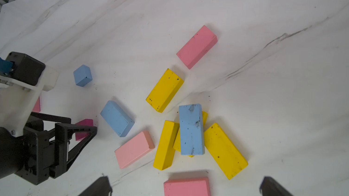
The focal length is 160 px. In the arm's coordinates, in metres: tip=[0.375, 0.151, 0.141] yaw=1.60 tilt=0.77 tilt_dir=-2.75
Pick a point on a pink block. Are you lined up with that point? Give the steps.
Pink block: pixel (187, 193)
Where the gripper would land if lowered vertically: (215, 162)
Gap right in the image ≈ -0.036 m
Gap up in the image ≈ -0.035 m
Image right, in the arm's axes = (cos(yaw), sin(yaw)) = (cos(1.60), sin(1.60)) = (-0.029, 1.000)
Image up, in the arm's axes = (-sin(yaw), cos(yaw)) = (-1.000, -0.029)
Move = gap right × image right + gap up × image up = -0.036 × (-0.029, 1.000) + (-0.035) × (-1.000, -0.029) = (0.036, -0.035) m
New position = tip + move = (0.375, 0.151) + (0.036, -0.035) = (0.411, 0.116) m
Distance to move = √(0.036² + (-0.035)²) = 0.050 m
Lined up (within 0.02 m)? 0.050 ≥ 0.02, so no
